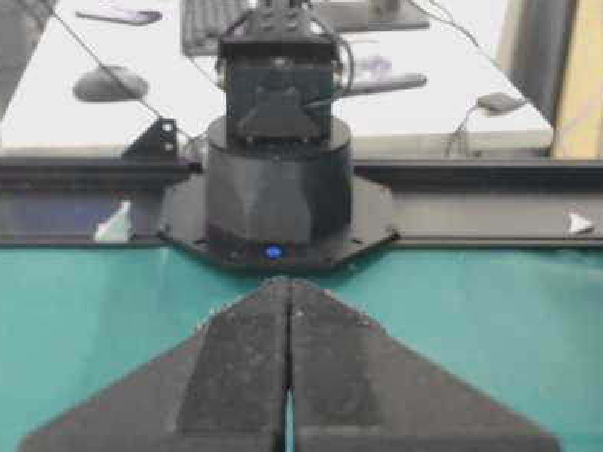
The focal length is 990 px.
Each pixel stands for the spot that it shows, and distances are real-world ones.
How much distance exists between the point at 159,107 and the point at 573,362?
0.625 metres

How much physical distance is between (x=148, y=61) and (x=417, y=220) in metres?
0.561

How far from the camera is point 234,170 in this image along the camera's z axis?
0.774m

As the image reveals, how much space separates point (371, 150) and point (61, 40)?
0.529 meters

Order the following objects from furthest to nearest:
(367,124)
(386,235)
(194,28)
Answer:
(194,28) → (367,124) → (386,235)

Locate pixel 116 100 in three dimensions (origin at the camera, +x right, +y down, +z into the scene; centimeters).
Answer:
(-21.8, -14.9, 117.9)

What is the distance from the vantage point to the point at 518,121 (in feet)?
3.848

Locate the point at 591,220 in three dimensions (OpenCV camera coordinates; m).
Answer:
(0.258, -0.005, 0.889)

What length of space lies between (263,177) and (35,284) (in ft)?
0.639

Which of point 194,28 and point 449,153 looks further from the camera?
point 194,28

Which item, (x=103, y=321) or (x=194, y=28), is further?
(x=194, y=28)

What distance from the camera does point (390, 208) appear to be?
0.863 metres

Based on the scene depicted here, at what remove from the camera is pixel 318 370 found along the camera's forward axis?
11.6 cm

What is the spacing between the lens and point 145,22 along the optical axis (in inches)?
58.47

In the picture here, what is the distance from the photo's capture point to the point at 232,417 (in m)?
0.099

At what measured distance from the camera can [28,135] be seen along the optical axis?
3.524 ft

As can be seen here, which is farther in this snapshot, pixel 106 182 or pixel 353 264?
pixel 106 182

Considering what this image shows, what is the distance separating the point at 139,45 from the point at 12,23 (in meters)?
2.049

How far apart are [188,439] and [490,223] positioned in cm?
80.9

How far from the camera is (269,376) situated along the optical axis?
0.373 feet

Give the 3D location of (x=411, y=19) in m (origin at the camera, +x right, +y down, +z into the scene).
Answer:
(0.165, -0.311, 1.516)

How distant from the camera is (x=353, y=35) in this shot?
145.4 cm

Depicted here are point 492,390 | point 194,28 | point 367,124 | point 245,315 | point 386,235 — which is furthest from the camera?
point 194,28
